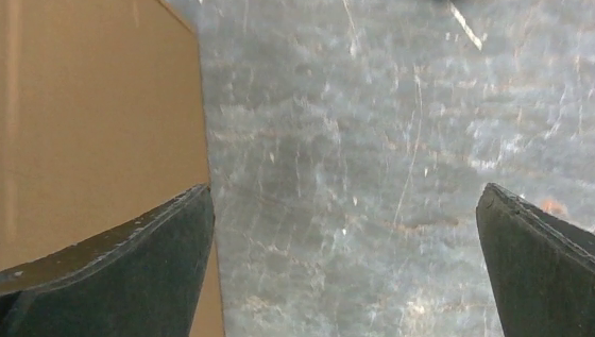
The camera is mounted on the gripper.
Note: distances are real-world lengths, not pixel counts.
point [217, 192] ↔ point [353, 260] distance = 4.6 in
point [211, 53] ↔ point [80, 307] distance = 13.0 in
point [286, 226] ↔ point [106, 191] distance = 5.5 in
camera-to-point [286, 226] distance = 13.9 in
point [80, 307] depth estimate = 3.2 in
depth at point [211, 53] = 15.3 in
